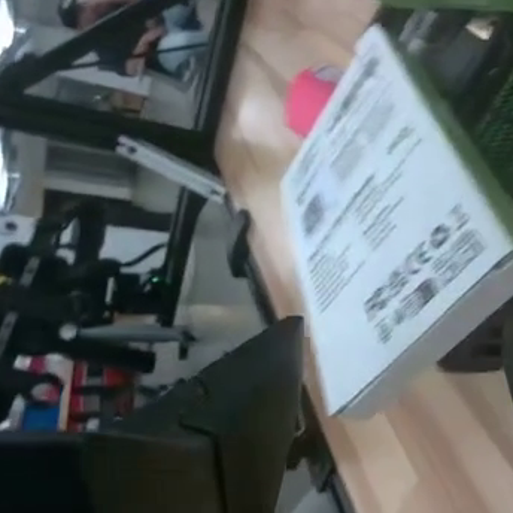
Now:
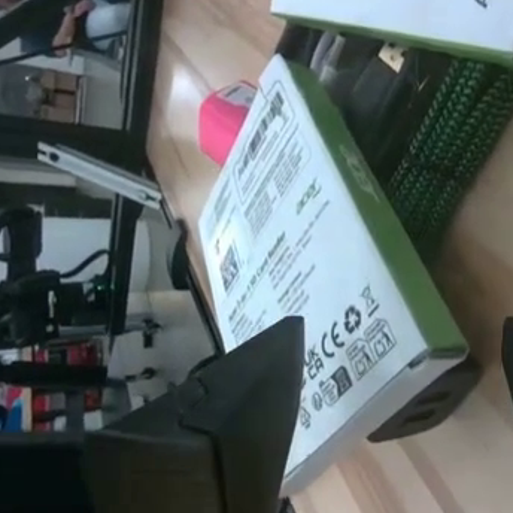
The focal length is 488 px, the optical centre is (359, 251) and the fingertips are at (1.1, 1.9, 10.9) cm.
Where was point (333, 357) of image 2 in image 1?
[418, 272]
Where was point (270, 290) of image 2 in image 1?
[356, 225]
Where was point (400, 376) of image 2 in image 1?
[485, 279]
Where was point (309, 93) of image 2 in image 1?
[403, 53]
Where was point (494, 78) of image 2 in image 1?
out of view
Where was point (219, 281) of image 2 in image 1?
[299, 231]
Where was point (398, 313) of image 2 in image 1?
[487, 222]
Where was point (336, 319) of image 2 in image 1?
[423, 239]
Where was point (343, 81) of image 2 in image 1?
[430, 53]
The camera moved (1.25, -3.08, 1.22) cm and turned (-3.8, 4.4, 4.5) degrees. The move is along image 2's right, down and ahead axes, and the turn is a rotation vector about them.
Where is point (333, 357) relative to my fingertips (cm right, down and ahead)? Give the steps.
Match in image 1: (418, 272)
Lens distortion: small
Corrected for the turn = (418, 272) rotated by (3.8, -4.4, -4.5) degrees = (380, 236)
Parallax in y = 236 − 357 = -121 px
Pixels from centre = 236 − 251 = -15 px
Depth = (focal length × move down − pixels from centre × move ahead) / parallax = (488 × (-3.08) − (-15) × 1.22) / (-121) = (-1503.04 − (-18.3)) / (-121) = -1484.74 / (-121) = 12.3 cm
Right of the camera = (x − centre x) × depth / focal length = (333 − 359) × 12.3 / 488 = -0.7 cm
Down from the camera = (y − centre y) × depth / focal length = (357 − 251) × 12.3 / 488 = 2.7 cm
From the fingertips = (right, down, depth) − fingertips = (-0.7, 2.7, 12.3) − (1.1, 1.9, 10.9) = (-1.8, 0.8, 1.4) cm
Between the fingers? maybe
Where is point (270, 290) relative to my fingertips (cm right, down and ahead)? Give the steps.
Match in image 1: (356, 225)
Lens distortion: small
Corrected for the turn = (356, 225) rotated by (3.8, -4.4, -4.5) degrees = (315, 194)
Parallax in y = 194 − 290 = -96 px
Pixels from centre = 194 − 251 = -57 px
Depth = (focal length × move down − pixels from centre × move ahead) / parallax = (488 × (-3.08) − (-57) × 1.22) / (-96) = (-1503.04 − (-69.54)) / (-96) = -1433.5 / (-96) = 14.9 cm
Right of the camera = (x − centre x) × depth / focal length = (270 − 359) × 14.9 / 488 = -2.7 cm
Down from the camera = (y − centre y) × depth / focal length = (290 − 251) × 14.9 / 488 = 1.2 cm
From the fingertips = (right, down, depth) − fingertips = (-2.7, 1.2, 14.9) − (1.1, 1.9, 10.9) = (-3.8, -0.7, 4.0) cm
Between the fingers? no
